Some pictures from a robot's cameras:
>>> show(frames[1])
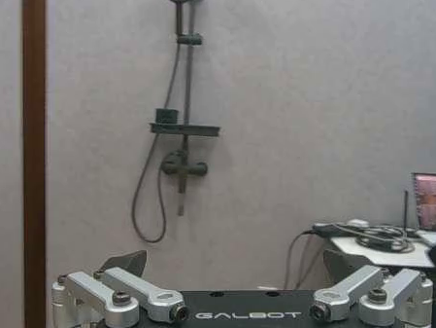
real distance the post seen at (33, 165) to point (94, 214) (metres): 0.87
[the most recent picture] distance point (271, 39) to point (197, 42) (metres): 0.31
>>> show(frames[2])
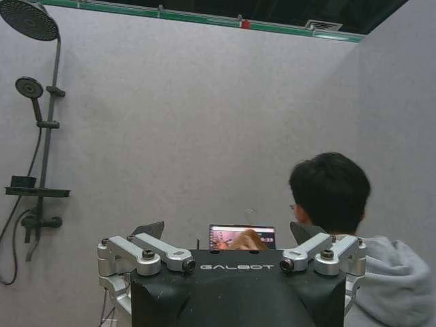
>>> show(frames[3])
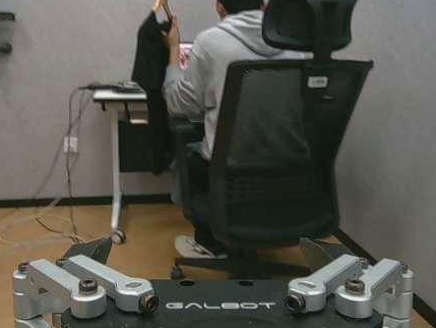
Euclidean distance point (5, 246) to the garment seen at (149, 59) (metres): 1.25
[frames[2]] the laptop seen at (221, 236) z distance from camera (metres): 1.37
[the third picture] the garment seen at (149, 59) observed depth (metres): 1.44
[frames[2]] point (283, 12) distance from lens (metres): 4.02
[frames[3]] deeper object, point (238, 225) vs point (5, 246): point (5, 246)
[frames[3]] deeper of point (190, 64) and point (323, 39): point (190, 64)
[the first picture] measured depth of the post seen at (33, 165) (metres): 0.85
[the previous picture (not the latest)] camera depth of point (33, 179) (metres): 1.40
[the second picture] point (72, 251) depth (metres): 1.46
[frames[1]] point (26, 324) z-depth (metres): 0.87
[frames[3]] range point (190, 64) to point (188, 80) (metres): 0.05
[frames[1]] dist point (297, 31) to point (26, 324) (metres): 1.42
